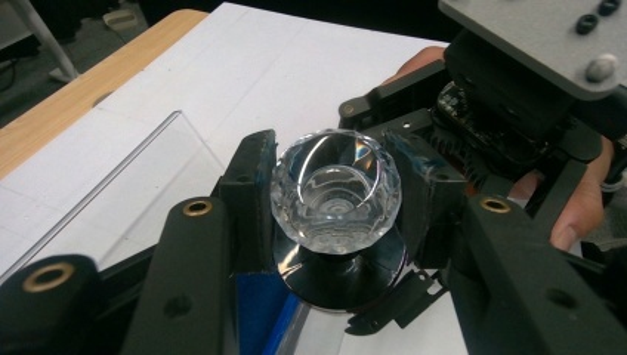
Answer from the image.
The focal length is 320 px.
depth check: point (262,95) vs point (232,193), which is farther Point (262,95)
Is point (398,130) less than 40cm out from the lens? Yes
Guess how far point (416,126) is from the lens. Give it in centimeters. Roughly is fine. 15cm
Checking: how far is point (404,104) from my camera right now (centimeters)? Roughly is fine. 16cm
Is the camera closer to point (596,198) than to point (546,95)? No
